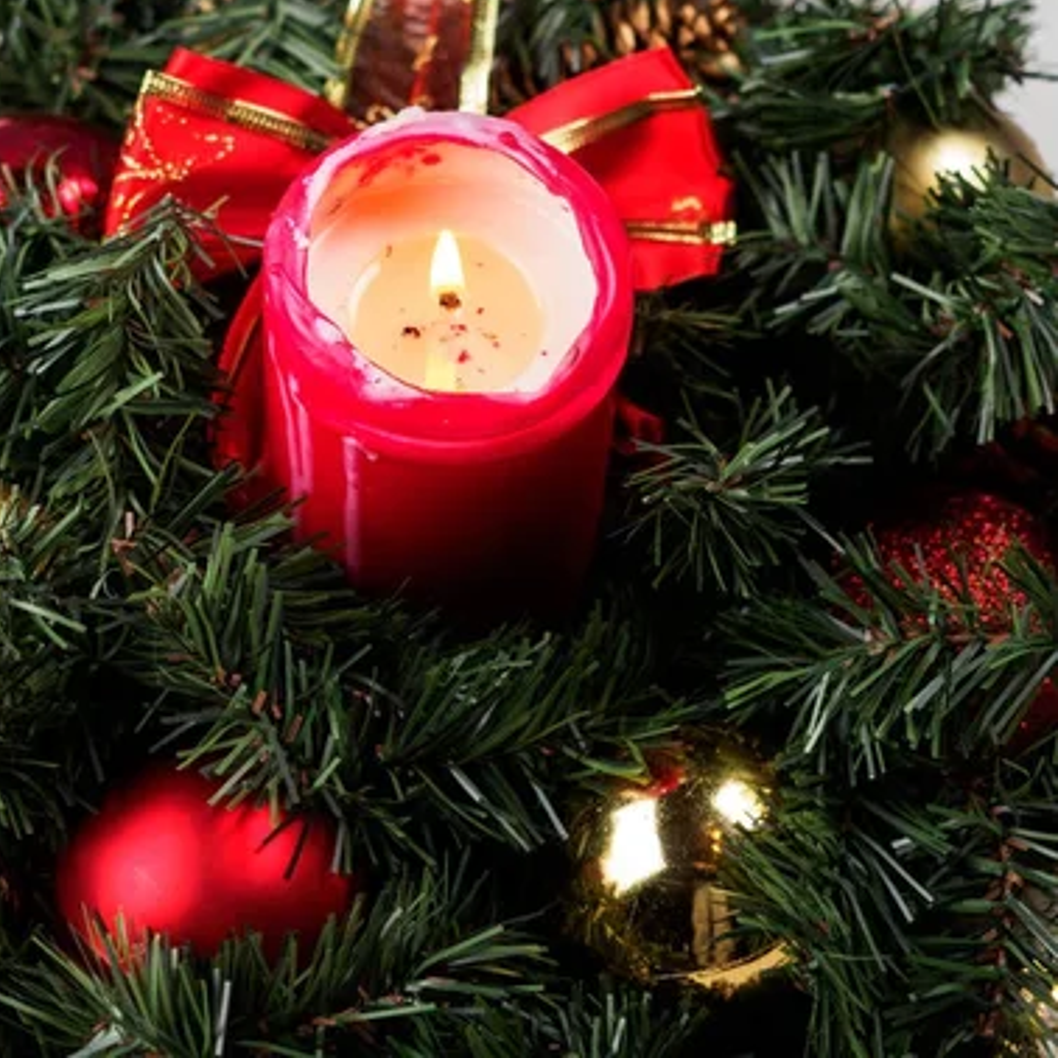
I'd like the distance from the camera to the red ornament ball at x=197, y=869. Give it in mm.
584 mm.

How far away does the pine cone at x=636, y=32 sit from the point where this was shot, in mm?
737 mm.

The red candle at x=449, y=362 vs the red ribbon bow at x=449, y=12: is the first one nearer the camera? Return a boolean.
True

What's the depth of point x=975, y=804 in this frame, in mm?
605 mm.

How far would I have to move to get from the red ornament ball at x=197, y=869 to the pine cone at x=636, y=32 in a straight line, in mm?
243 mm.

